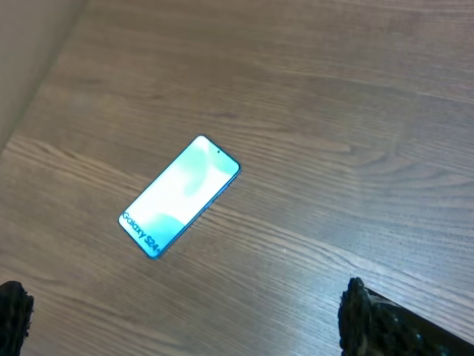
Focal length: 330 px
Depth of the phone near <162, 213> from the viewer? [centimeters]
approx. 41.3cm
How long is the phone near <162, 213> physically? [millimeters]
approx. 157mm
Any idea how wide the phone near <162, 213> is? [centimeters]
approx. 7.2cm
